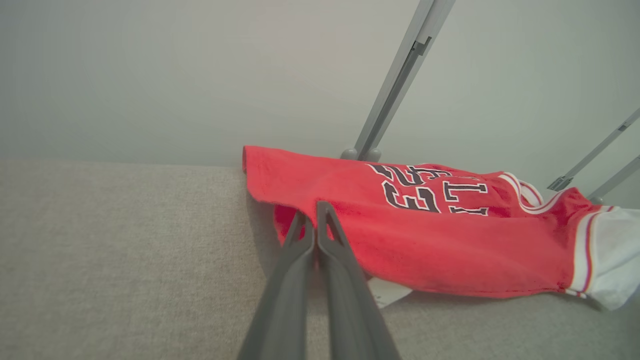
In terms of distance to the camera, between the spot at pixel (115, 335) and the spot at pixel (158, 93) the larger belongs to the spot at pixel (158, 93).
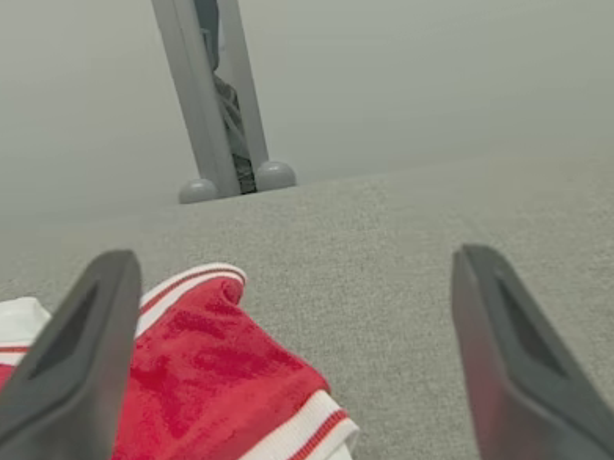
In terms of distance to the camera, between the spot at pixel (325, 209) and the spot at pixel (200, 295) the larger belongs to the spot at pixel (325, 209).
